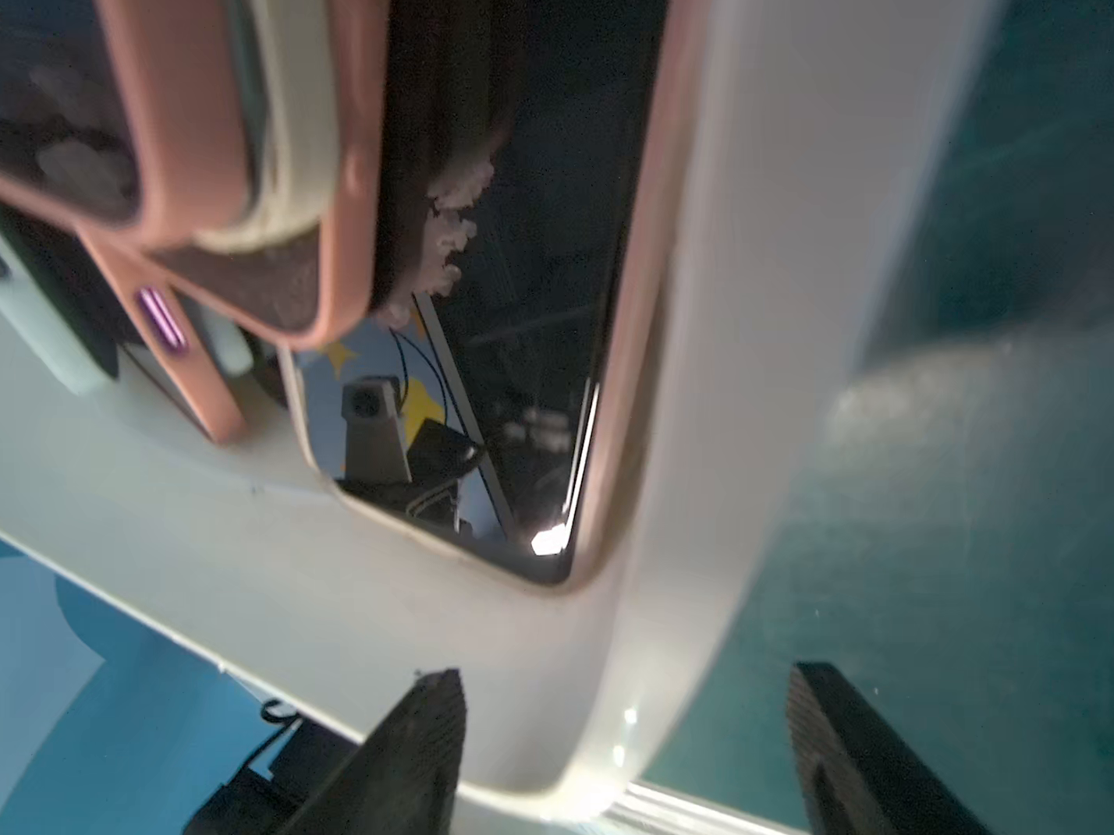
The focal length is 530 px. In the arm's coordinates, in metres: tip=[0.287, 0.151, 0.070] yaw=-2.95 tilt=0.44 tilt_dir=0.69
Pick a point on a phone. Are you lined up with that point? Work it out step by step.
Phone: pixel (8, 272)
Spot straight below the gripper: (641, 720)
Gap right in the image: about -0.182 m
Gap up in the image: about 0.041 m
Image right, in the arm's axes = (cos(yaw), sin(yaw)) = (cos(-2.95), sin(-2.95)) = (-0.982, -0.190)
Image up, in the arm's axes = (-sin(yaw), cos(yaw)) = (0.190, -0.982)
Move = gap right * image right + gap up * image up = -0.182 * (-0.982, -0.190) + 0.041 * (0.190, -0.982) = (0.187, -0.006) m
Target = tip + move = (0.287, 0.151) + (0.187, -0.006) = (0.474, 0.145) m
Length of the move = sqrt(0.187^2 + (-0.006)^2) = 0.187 m
Lined up (within 0.02 m)? 0.187 >= 0.02, so no
